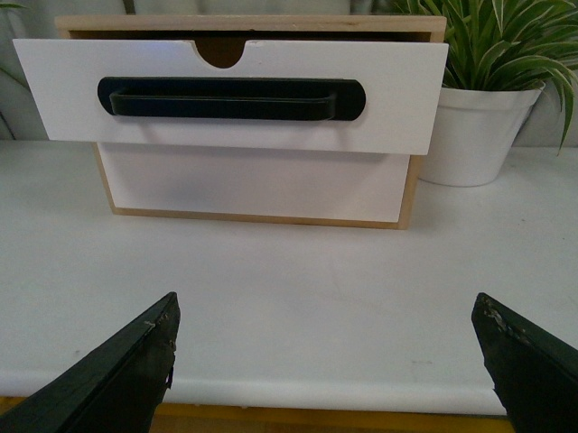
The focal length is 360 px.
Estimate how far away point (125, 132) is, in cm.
31.9
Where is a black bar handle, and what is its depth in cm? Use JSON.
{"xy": [201, 98], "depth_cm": 27.1}
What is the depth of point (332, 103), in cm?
25.7
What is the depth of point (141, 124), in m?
0.312
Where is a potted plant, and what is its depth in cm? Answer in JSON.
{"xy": [474, 108], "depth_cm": 42.4}
